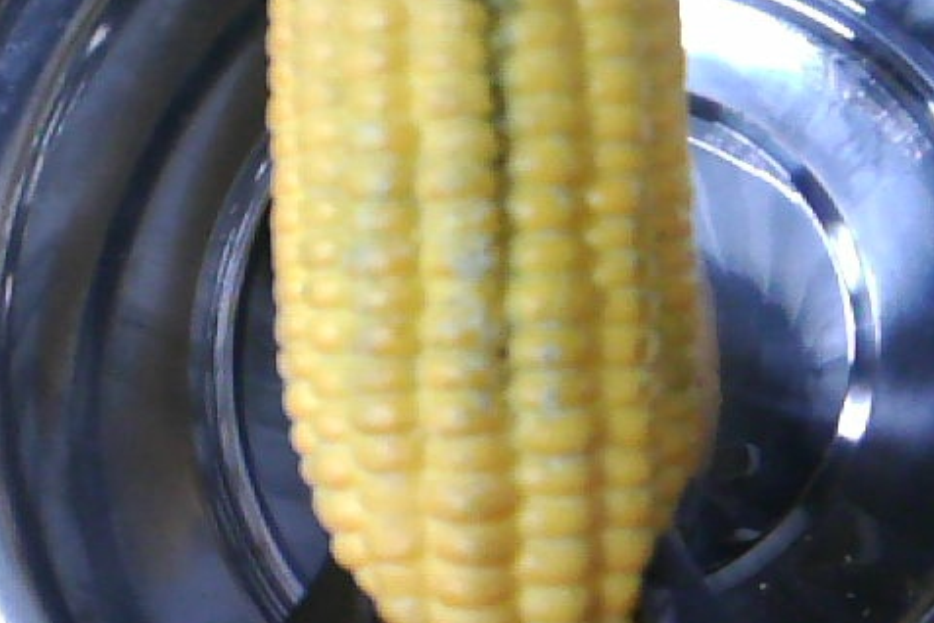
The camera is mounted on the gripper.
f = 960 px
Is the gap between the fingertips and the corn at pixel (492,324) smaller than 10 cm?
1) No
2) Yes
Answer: 2
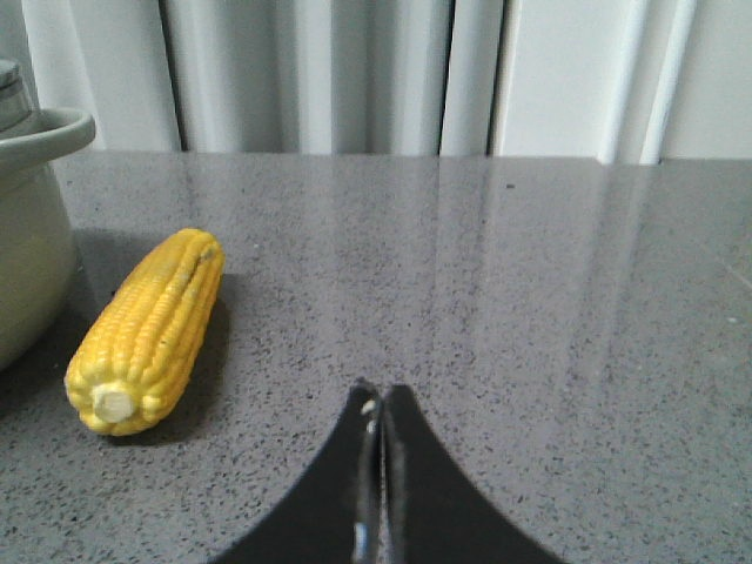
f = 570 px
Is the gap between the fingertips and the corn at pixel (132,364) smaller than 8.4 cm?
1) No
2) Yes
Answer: 1
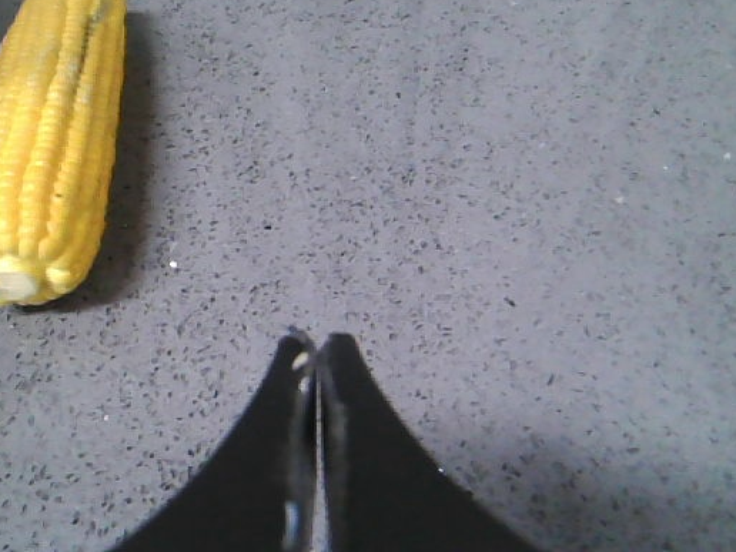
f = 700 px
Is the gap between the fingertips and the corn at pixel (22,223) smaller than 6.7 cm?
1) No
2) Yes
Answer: 1
